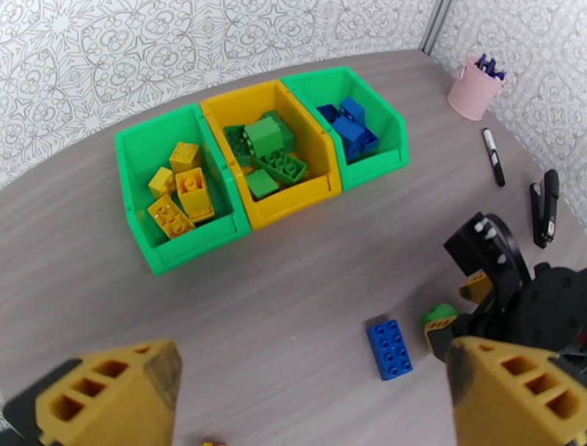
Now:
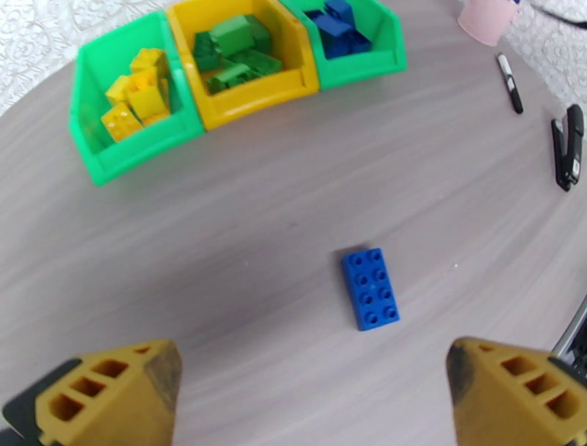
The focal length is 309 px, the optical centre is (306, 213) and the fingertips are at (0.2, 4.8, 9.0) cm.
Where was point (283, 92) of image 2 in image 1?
[314, 196]
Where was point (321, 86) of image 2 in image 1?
[343, 188]
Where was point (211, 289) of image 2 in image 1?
[267, 359]
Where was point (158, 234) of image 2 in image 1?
[218, 317]
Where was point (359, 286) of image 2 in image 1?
[382, 349]
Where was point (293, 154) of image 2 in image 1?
[324, 248]
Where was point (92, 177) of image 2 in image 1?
[152, 267]
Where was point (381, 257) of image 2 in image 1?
[397, 327]
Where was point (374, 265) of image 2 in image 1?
[393, 332]
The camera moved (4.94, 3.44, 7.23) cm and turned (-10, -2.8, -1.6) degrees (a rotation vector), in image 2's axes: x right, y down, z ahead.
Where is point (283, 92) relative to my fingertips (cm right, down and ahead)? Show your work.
In image 1: (314, 196)
Lens distortion: too large to triangulate
Estimated depth ~ 27.7 cm
Right of the camera ~ -2.2 cm
Down from the camera ~ -11.6 cm
Offset = (right, down, depth) - fingertips = (-2.2, -11.6, 27.7) - (0.2, 4.8, 9.0) = (-2.4, -16.4, 18.7) cm
Between the fingers? no
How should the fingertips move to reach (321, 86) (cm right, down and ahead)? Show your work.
In image 1: (343, 188)
Lens distortion: too large to triangulate
Estimated depth ~ 28.9 cm
Right of the camera ~ 1.4 cm
Down from the camera ~ -12.7 cm
Offset = (right, down, depth) - fingertips = (1.4, -12.7, 28.9) - (0.2, 4.8, 9.0) = (1.2, -17.5, 19.9) cm
Between the fingers? no
